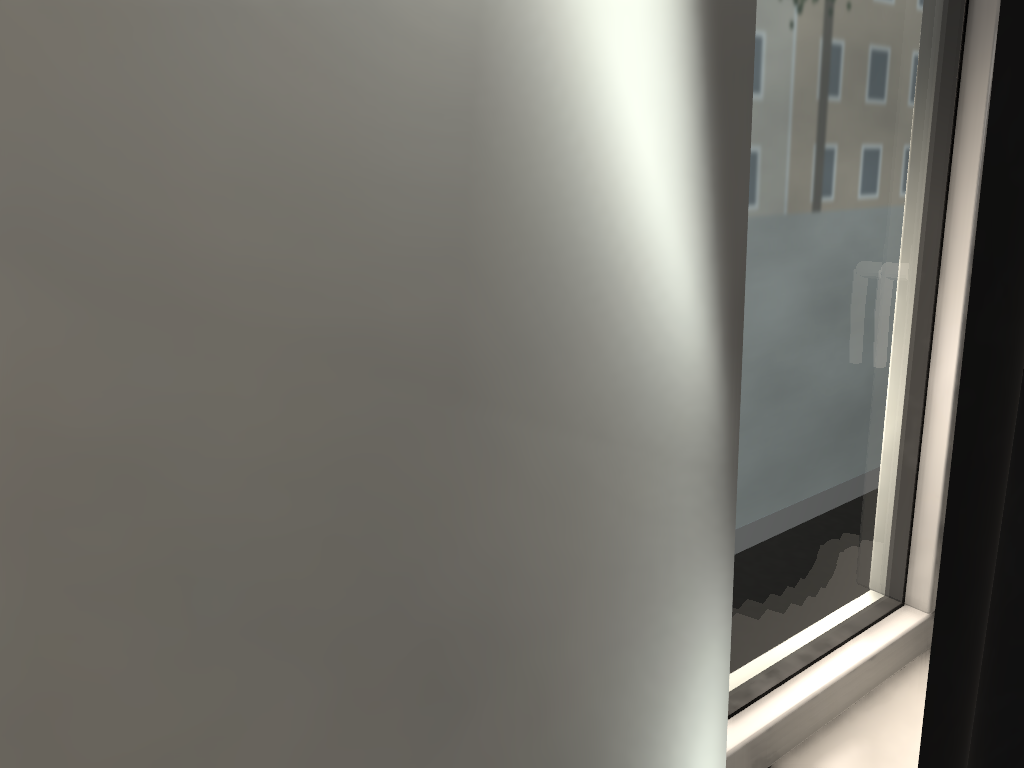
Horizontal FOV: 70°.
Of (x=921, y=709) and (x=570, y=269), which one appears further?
(x=921, y=709)

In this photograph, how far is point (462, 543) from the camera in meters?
0.33

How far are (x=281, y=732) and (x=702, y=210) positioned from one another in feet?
1.04

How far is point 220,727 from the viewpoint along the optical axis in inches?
11.06

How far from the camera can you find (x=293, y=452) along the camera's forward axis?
27.7 centimetres

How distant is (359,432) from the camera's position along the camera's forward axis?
0.29 meters

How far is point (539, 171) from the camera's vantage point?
31.8cm

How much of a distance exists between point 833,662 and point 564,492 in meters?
0.57

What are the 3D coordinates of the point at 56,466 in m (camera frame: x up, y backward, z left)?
(-0.027, -0.233, 0.146)

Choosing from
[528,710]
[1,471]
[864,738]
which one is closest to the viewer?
[1,471]

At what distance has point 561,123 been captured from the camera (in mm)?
320

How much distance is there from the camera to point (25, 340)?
0.22 metres

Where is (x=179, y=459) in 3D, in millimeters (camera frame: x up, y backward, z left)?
(-26, -254, 117)

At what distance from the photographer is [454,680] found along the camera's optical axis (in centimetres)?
34.4

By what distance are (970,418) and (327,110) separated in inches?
11.27

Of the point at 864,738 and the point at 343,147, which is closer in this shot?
the point at 343,147

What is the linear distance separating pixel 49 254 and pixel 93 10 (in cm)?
7.4

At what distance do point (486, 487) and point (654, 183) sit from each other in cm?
17.0

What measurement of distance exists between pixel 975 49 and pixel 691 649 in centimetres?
65.3

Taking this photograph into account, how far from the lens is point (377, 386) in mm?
293

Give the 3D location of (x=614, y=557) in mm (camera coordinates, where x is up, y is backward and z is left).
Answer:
(-94, -392, -55)

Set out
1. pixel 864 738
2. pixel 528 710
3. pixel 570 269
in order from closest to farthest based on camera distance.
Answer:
1. pixel 570 269
2. pixel 528 710
3. pixel 864 738

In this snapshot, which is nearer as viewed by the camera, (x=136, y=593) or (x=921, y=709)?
(x=136, y=593)
